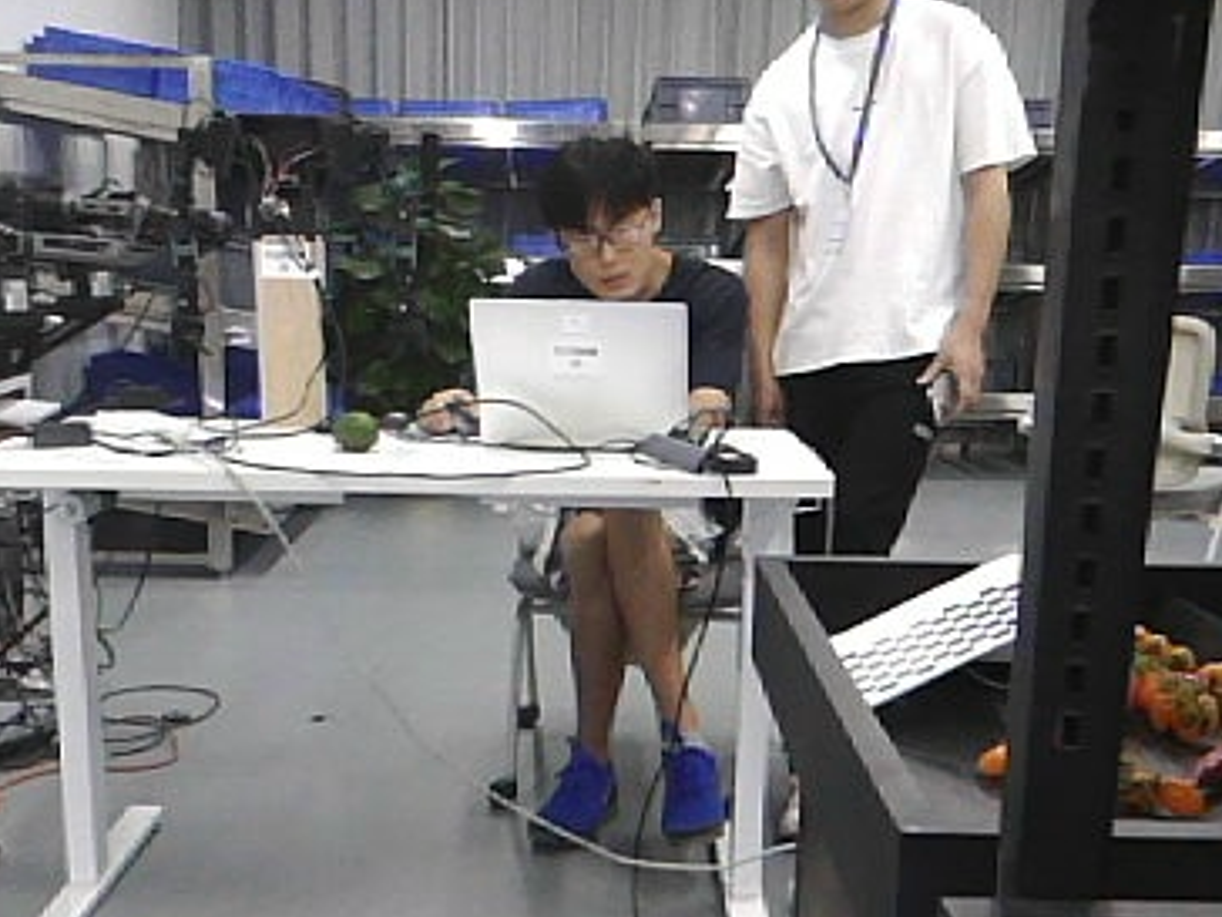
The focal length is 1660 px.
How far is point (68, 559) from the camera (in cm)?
257.3
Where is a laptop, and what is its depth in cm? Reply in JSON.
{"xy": [569, 371], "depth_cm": 249.4}
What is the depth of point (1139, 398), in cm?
77.1
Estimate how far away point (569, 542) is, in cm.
288.6
